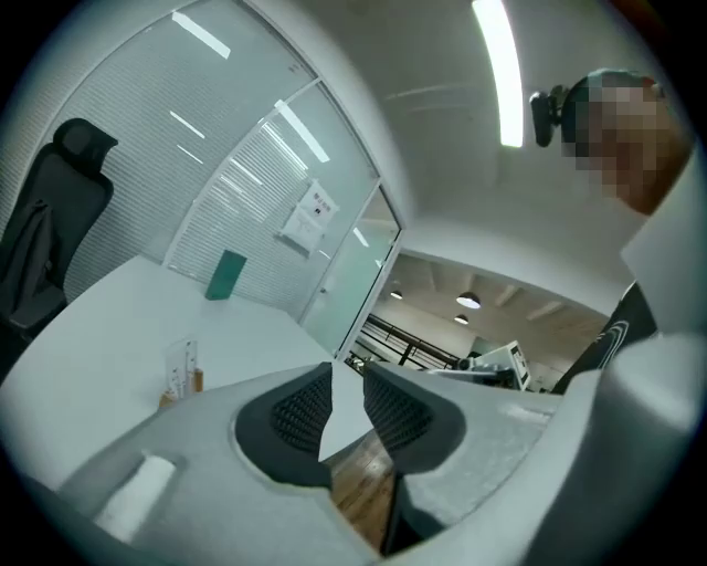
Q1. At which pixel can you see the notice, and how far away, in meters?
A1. <310, 213>, 1.2 m

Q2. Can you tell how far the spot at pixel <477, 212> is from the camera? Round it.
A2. 2.0 m

